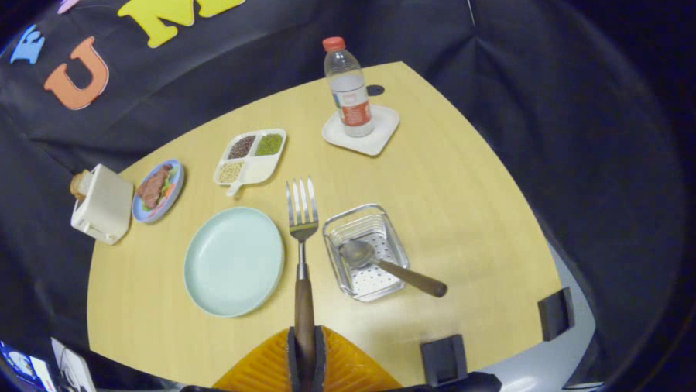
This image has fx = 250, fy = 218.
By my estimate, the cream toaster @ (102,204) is 39.8 cm from the camera.
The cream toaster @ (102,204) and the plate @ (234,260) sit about 44.5 cm from each other.
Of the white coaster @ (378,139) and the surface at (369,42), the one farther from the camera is the surface at (369,42).
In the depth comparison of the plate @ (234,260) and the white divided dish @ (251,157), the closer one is the plate.
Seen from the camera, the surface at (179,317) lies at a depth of 32.1 cm.
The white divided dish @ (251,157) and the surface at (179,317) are 39.7 cm apart.
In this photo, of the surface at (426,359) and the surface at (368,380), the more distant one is the surface at (426,359).
